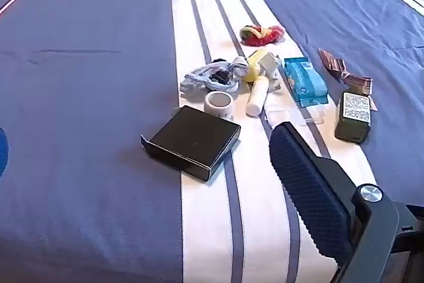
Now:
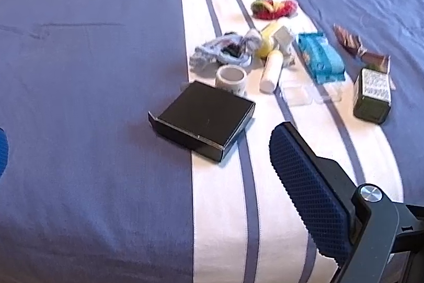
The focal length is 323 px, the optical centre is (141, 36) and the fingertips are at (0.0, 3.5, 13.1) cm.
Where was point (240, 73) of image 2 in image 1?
[227, 98]
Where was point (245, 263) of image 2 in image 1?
[231, 274]
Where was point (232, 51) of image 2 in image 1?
[220, 77]
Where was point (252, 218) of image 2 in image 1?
[237, 232]
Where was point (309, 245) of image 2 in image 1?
[291, 256]
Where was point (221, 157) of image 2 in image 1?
[208, 177]
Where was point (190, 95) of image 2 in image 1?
[179, 119]
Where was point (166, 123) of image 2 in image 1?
[157, 146]
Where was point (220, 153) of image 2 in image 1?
[207, 173]
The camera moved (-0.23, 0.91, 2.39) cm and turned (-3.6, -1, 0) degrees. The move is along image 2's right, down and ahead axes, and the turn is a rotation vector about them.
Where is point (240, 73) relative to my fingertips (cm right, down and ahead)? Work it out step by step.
Match in image 1: (227, 98)
Lens distortion: small
Corrected for the turn = (227, 98) rotated by (3.6, 1, 0) degrees = (232, 77)
Parallax in x = 232 - 240 = -8 px, too small to triangulate
Depth: about 33.8 cm
Right of the camera: about 10.8 cm
Down from the camera: about 4.0 cm
From the fingertips = (right, down, depth) - fingertips = (10.8, 4.0, 33.8) - (0.0, 3.5, 13.1) = (10.8, 0.5, 20.7) cm
Between the fingers? no
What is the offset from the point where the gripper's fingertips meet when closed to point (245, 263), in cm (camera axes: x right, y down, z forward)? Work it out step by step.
Match in image 1: (231, 274)
Lens distortion: too large to triangulate
Depth: about 20.3 cm
Right of the camera: about 8.4 cm
Down from the camera: about 18.3 cm
From the fingertips = (right, down, depth) - fingertips = (8.4, 18.3, 20.3) - (0.0, 3.5, 13.1) = (8.4, 14.8, 7.2) cm
Between the fingers? no
